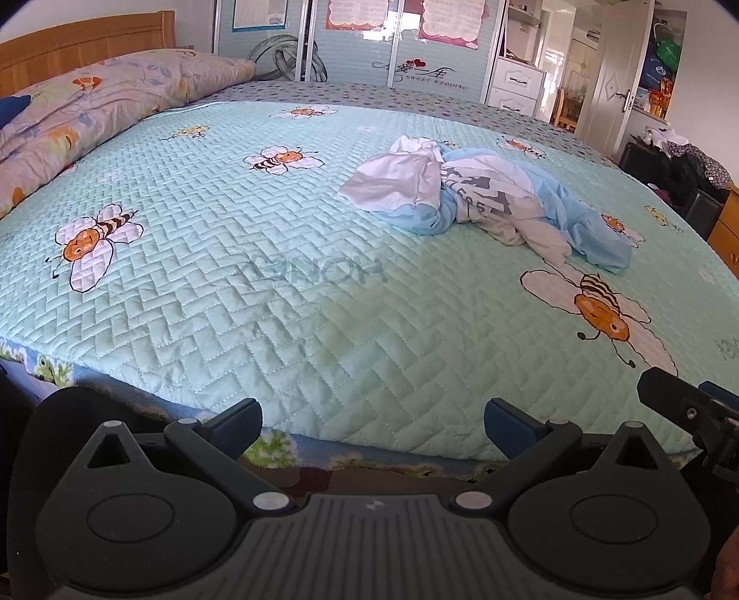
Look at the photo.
What distance is the spot at (624, 185) from the camera at (inches)? Return JSON.
Answer:
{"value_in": 29.9}
What distance is the spot at (193, 75) from the camera at (inches)? Return JSON.
Answer:
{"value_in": 36.6}
What distance is the spot at (268, 411) from the camera at (inches)? Return JSON.
Answer:
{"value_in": 7.9}
What distance is the spot at (210, 415) from the camera at (inches)? Return JSON.
Answer:
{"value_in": 7.6}
